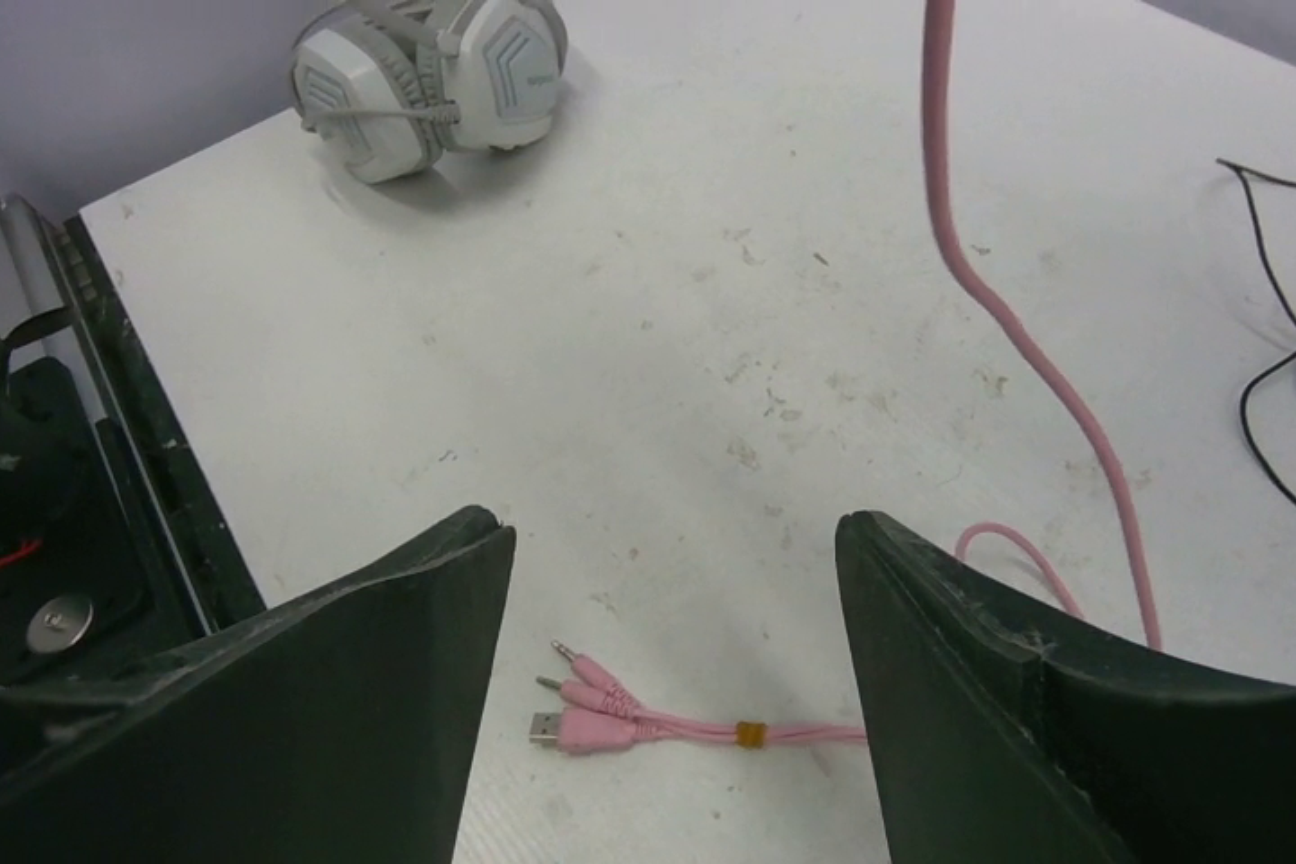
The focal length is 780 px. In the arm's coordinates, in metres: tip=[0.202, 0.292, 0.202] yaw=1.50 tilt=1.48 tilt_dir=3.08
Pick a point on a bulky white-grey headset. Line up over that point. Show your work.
Bulky white-grey headset: pixel (423, 80)
Going straight down, the gripper lands at: (725, 757)
Offset right in the image ≈ -0.161 m
Offset up in the image ≈ 0.357 m
Image right, in the arm's axes = (cos(yaw), sin(yaw)) = (cos(1.50), sin(1.50)) = (0.071, 0.997)
Image up, in the arm's axes = (-sin(yaw), cos(yaw)) = (-0.997, 0.071)
Move = offset right · image right + offset up · image up = -0.161 · (0.071, 0.997) + 0.357 · (-0.997, 0.071) = (-0.367, -0.135) m
Target = tip + move = (0.202, 0.292) + (-0.367, -0.135) = (-0.165, 0.157) m
Distance to move = √((-0.367)² + (-0.135)²) = 0.391 m
Lined up before the move (within 0.02 m)? 0.391 ≥ 0.02, so no
